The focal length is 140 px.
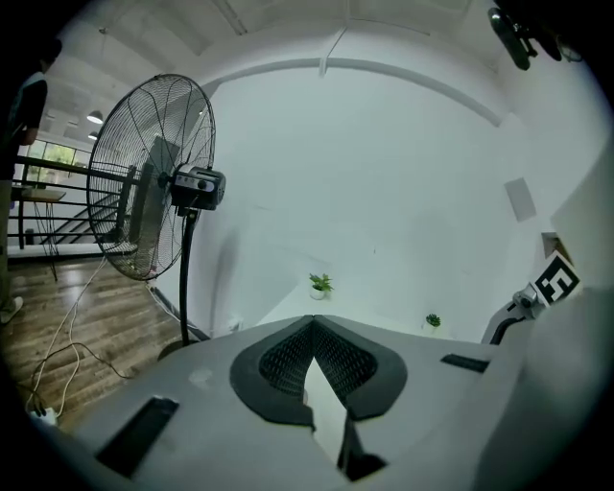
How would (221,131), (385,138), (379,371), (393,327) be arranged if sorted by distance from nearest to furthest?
(379,371) < (393,327) < (385,138) < (221,131)

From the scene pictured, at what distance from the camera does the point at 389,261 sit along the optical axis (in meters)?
0.538

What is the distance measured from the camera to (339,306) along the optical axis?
0.538 meters

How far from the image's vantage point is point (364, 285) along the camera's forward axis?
56.3 cm

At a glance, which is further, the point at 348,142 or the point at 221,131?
the point at 221,131

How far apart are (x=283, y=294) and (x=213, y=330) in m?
0.606

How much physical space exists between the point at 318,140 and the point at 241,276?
769 mm

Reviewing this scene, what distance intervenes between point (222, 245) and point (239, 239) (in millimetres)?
128

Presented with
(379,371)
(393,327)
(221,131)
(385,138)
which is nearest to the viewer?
(379,371)

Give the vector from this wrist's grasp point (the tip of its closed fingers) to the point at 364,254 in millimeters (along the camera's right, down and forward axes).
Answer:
(210, -22, 452)

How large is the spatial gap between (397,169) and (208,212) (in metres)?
1.002

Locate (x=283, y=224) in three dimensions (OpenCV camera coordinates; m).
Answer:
(-0.118, -0.098, 0.633)

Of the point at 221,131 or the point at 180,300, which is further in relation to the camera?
the point at 221,131

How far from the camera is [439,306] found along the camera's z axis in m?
0.484

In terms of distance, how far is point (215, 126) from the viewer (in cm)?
74.1

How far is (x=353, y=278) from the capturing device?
1.877 ft

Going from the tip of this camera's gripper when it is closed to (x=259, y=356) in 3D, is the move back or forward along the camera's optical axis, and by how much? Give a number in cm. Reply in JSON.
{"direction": "back", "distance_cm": 5.2}

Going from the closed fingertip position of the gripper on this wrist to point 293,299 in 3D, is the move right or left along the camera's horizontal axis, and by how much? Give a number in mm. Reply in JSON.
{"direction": "left", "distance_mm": 66}

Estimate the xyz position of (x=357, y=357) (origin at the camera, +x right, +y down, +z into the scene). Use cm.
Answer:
(2.5, 5.7, 6.2)

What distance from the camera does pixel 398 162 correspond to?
516 mm

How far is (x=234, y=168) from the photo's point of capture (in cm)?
69.4

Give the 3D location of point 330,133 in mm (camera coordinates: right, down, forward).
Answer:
(96, -534, 577)

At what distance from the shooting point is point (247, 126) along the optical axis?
0.678 meters

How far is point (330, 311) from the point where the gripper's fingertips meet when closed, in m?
0.417

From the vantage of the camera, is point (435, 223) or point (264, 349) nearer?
point (264, 349)

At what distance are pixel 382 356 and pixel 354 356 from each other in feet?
0.050

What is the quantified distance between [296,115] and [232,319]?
1.172 meters
